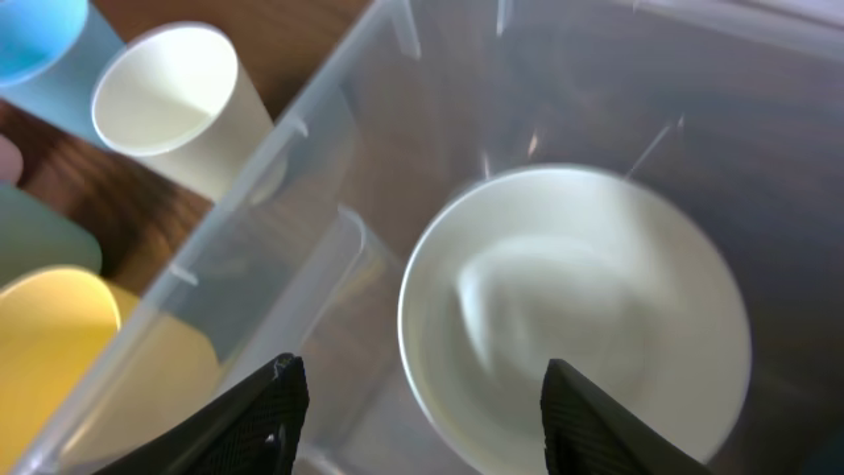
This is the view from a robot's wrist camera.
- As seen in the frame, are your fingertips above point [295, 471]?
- Yes.
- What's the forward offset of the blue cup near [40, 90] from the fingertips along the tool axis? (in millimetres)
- It's 163 millimetres.
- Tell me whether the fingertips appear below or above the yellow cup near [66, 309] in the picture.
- In the picture, the fingertips are below the yellow cup near [66, 309].
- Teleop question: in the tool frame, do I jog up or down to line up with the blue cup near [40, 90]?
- In the gripper's frame, pointing straight at the blue cup near [40, 90] requires the gripper to move up.
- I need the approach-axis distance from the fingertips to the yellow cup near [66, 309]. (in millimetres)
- Approx. 83 millimetres.
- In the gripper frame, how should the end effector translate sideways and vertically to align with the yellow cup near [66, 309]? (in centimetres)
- Move 15.5 centimetres to the left and 3.6 centimetres down.
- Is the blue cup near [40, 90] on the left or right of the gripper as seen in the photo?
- Left, as far as I can tell.
